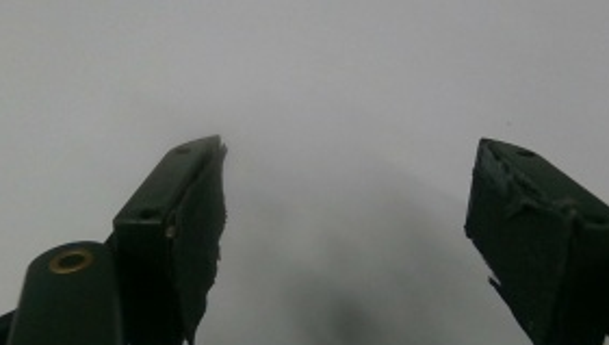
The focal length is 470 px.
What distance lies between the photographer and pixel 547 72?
0.190 m

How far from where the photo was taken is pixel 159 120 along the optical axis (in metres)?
0.174

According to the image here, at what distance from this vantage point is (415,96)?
0.183 metres

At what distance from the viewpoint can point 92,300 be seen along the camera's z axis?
0.061m

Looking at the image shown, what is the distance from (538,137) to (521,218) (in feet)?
0.346

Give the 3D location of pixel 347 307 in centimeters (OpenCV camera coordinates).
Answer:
(1.3, 4.0, 14.1)

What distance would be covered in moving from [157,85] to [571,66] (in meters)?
0.168

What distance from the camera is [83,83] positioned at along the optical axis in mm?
183

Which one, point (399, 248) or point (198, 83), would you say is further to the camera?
point (198, 83)

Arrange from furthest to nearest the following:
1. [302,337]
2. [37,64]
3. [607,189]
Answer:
[37,64], [607,189], [302,337]

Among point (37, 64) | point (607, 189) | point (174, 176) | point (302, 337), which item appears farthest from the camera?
point (37, 64)

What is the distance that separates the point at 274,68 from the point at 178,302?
0.130m

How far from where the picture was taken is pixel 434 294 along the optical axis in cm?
14.4

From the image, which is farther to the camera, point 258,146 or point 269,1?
point 269,1

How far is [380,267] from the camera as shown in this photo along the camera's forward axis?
0.148m

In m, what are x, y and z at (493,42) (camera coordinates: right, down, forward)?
(0.080, -0.055, 0.198)

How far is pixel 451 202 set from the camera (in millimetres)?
159

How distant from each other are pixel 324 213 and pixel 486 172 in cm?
7.0

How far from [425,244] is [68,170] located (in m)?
0.124

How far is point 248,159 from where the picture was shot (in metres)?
0.167

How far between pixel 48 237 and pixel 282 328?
0.264 feet

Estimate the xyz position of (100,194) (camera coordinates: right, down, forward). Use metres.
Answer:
(-0.069, 0.007, 0.158)

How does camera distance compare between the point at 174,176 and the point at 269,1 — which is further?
the point at 269,1
